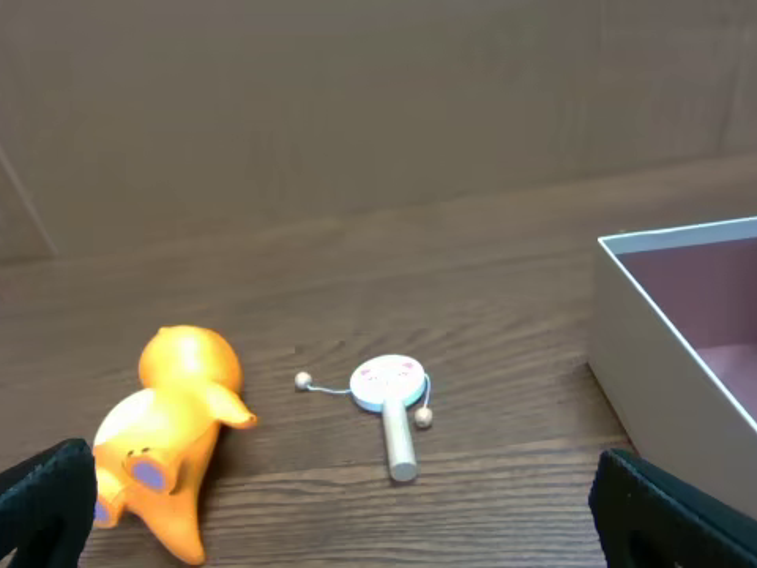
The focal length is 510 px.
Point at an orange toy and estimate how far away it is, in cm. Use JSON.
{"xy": [158, 433], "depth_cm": 24.7}
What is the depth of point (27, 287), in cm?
59.4
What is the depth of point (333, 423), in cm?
32.8
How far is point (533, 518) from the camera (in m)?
0.249
